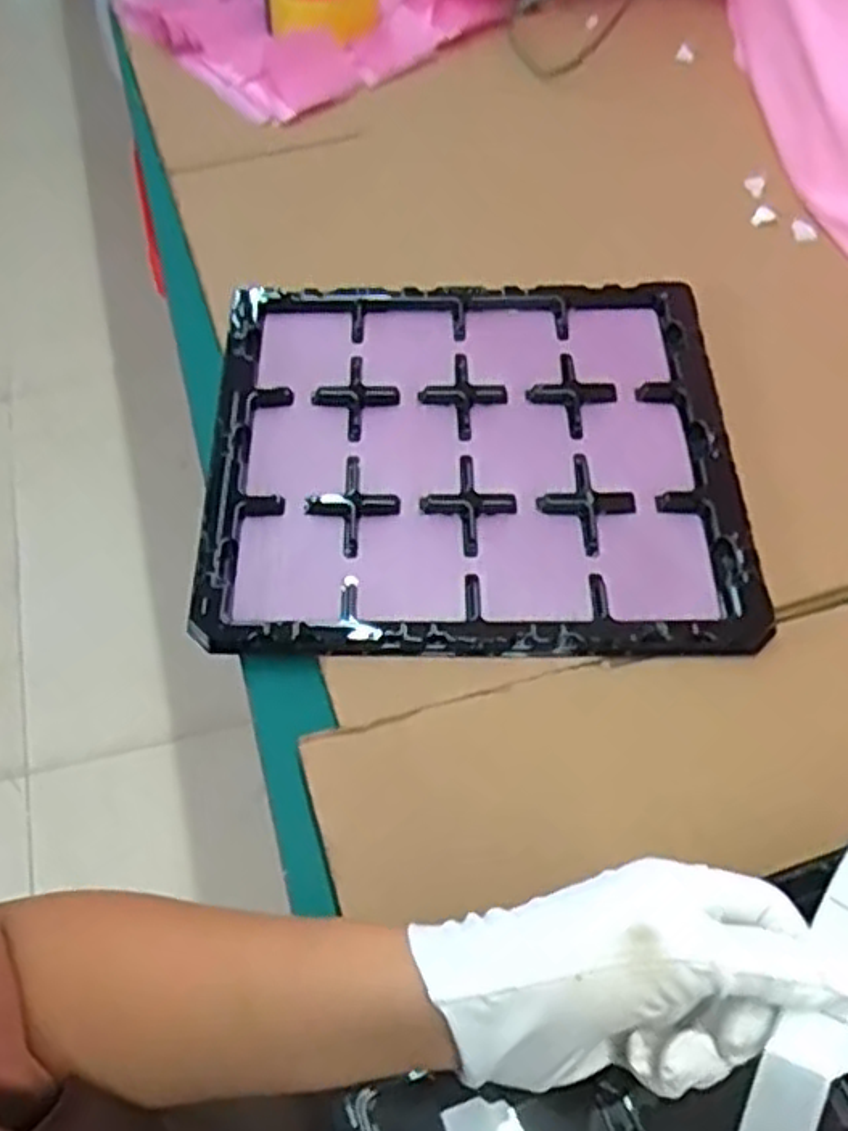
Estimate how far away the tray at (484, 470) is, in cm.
66.7
